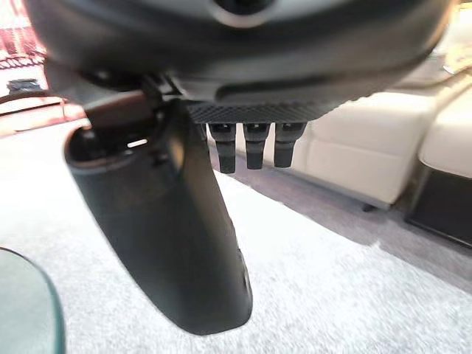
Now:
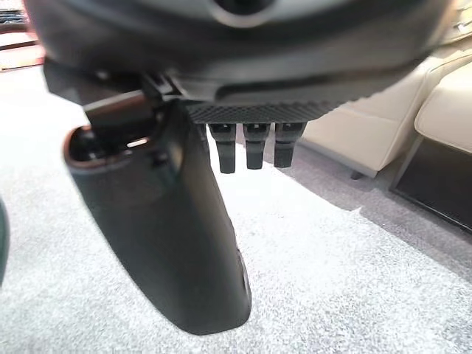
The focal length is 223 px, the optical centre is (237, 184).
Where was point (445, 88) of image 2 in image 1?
[444, 123]
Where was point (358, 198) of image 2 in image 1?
[374, 232]
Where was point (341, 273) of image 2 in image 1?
[373, 316]
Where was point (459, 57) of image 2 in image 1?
[450, 94]
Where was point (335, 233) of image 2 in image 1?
[359, 271]
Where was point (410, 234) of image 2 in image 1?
[435, 266]
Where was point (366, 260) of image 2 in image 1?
[397, 299]
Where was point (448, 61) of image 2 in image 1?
[441, 98]
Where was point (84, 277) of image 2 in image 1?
[101, 338]
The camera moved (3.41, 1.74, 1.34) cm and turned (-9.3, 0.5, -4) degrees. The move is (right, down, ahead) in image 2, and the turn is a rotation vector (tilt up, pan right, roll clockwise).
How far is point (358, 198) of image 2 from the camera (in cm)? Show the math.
Match in image 1: (374, 232)
Lens distortion: small
Corrected for the turn = (374, 232) rotated by (9.3, -0.5, 4) degrees = (366, 204)
Parallax in x = 366 − 358 = 8 px, too small to triangulate
Depth by eye ≈ 69.9 cm
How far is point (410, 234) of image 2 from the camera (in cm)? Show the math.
Match in image 1: (435, 266)
Lens distortion: small
Corrected for the turn = (435, 266) rotated by (9.3, -0.5, 4) degrees = (417, 239)
Parallax in x = 417 − 410 = 7 px, too small to triangulate
Depth by eye ≈ 58.1 cm
